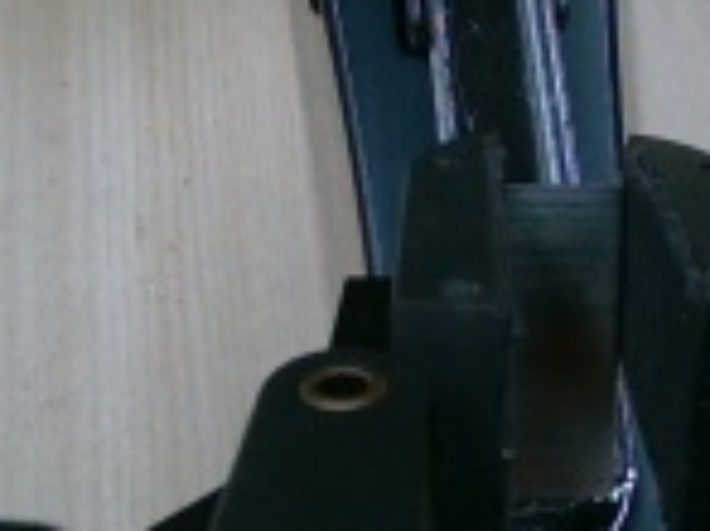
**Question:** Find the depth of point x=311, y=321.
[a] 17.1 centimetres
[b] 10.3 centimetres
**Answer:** a

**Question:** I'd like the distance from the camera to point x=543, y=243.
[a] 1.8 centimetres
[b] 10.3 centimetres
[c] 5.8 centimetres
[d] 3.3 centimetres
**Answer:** b

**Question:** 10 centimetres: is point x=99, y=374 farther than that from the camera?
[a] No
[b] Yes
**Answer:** b

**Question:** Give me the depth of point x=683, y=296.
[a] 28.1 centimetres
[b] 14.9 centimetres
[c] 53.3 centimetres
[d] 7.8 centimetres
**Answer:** d

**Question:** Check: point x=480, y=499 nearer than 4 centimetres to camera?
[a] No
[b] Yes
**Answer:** a

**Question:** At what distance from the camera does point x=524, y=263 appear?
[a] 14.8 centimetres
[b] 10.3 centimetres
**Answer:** b

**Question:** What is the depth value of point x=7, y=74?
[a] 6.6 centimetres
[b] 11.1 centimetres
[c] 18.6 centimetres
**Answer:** c

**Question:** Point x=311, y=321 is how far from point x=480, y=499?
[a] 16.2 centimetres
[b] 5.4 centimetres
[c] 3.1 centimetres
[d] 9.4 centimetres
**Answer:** d

